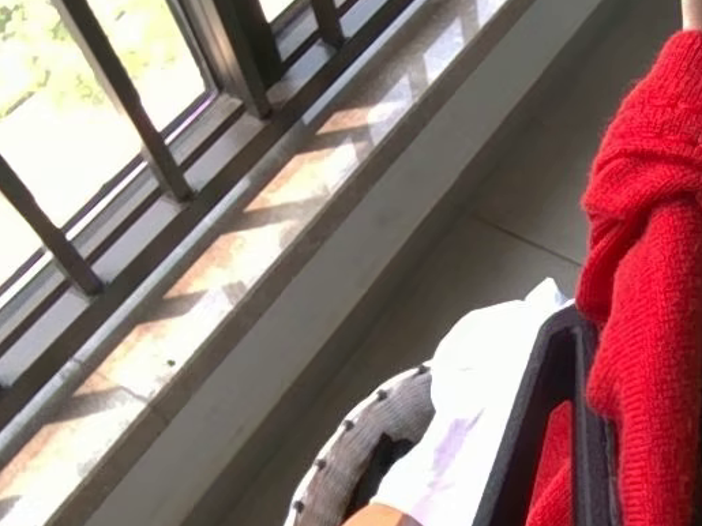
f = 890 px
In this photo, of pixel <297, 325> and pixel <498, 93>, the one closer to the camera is pixel <297, 325>.
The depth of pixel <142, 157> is 100.4 centimeters.
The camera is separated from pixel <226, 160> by 98.8 centimeters.
